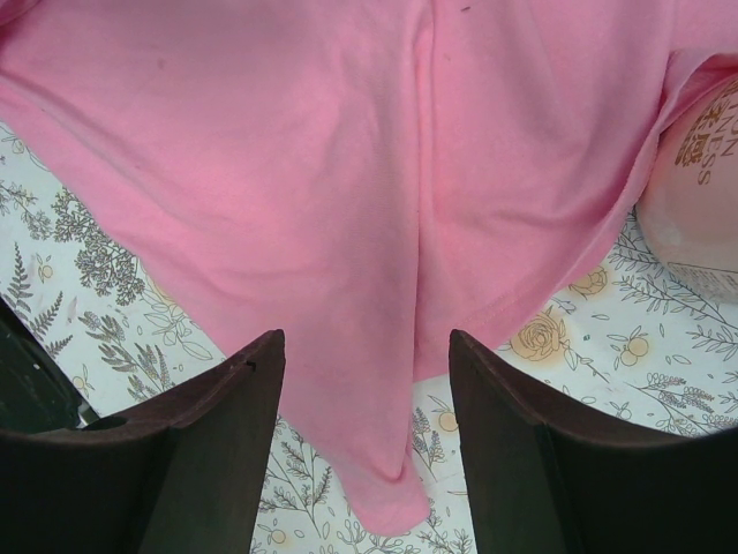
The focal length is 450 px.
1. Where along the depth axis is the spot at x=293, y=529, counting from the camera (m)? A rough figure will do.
About 0.27 meters.
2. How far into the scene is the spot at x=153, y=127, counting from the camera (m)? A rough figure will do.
0.26 meters.
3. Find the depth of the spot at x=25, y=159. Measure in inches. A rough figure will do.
About 11 inches.
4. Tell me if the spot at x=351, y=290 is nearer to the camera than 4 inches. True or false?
false
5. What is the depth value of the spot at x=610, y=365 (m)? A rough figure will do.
It's roughly 0.24 meters from the lens.
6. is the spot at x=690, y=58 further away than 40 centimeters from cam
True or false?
false
